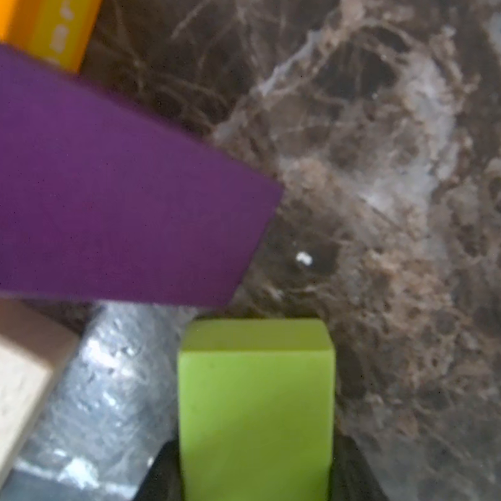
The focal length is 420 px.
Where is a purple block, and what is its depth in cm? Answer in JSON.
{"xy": [78, 196], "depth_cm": 5.7}
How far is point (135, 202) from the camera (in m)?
0.06
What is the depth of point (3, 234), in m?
0.05
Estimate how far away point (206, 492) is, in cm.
8.2
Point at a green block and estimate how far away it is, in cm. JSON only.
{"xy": [255, 402], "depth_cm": 7.9}
